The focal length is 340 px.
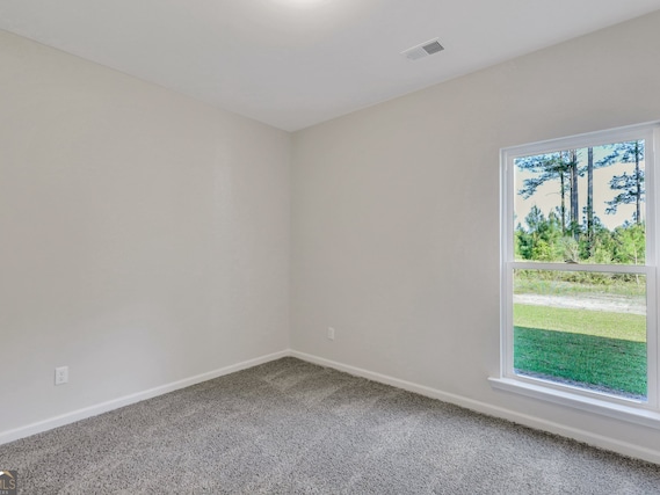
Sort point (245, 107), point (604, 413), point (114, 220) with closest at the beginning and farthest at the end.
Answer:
point (604, 413), point (114, 220), point (245, 107)

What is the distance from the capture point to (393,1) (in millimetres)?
1903

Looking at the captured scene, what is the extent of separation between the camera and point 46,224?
2218 mm

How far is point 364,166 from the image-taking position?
3.33 m

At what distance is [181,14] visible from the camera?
1.96 m

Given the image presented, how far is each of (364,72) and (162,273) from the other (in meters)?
2.32

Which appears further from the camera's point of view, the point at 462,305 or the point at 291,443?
the point at 462,305

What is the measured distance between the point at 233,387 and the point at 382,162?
96.5 inches

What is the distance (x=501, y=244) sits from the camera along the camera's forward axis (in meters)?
2.60

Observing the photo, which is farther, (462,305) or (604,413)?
(462,305)

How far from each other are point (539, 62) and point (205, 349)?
3519mm

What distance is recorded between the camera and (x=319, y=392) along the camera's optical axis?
2.95 meters

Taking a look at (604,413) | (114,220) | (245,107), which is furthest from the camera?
(245,107)

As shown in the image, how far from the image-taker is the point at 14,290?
6.85ft

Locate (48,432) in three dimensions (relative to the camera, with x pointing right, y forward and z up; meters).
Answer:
(-1.86, 2.16, -1.23)

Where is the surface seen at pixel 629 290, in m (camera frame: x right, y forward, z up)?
(1.85, 2.20, -0.27)

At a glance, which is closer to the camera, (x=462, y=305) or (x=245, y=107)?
(x=462, y=305)

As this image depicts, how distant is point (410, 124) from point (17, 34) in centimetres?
287

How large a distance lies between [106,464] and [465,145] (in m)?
3.21

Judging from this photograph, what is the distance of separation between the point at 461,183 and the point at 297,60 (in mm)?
1559

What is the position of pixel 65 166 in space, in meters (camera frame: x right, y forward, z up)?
(-1.86, 2.30, 0.57)

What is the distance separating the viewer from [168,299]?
2.89 meters

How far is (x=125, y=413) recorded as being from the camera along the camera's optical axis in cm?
247
